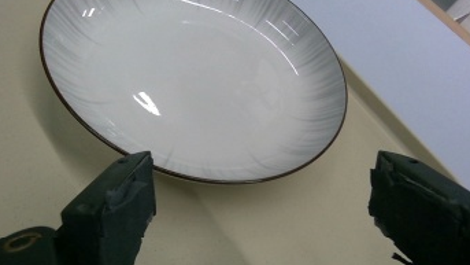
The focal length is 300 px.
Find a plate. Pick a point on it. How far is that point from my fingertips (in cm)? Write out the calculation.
Where the fingertips would meet: at (261, 169), depth: about 11.2 cm
Plate: at (195, 73), depth: about 20.8 cm
Forward = object depth - fingertip depth = 20.8 - 11.2 = 9.6 cm
Right of the fingertips: about -3.9 cm
Down from the fingertips: about -6.1 cm
Straight-line distance = sqrt(forward^2 + right^2 + down^2) = sqrt(9.6^2 + (-3.9)^2 + (-6.1)^2) = 12.0 cm
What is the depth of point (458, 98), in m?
0.299
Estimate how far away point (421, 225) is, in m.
0.075
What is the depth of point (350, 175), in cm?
20.3
